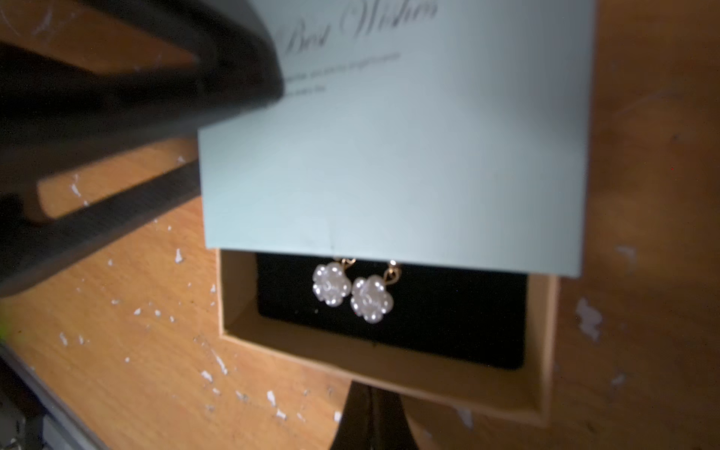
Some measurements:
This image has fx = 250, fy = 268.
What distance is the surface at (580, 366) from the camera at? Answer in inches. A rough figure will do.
Depth: 3 inches.
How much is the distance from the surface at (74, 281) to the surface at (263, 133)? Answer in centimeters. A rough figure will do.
approx 21 centimeters
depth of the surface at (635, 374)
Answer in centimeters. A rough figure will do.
That's 7 centimeters.
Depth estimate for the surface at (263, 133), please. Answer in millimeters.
69 millimeters or so.
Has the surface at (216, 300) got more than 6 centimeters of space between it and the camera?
Yes
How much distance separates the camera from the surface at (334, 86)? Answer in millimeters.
The depth is 61 millimeters.
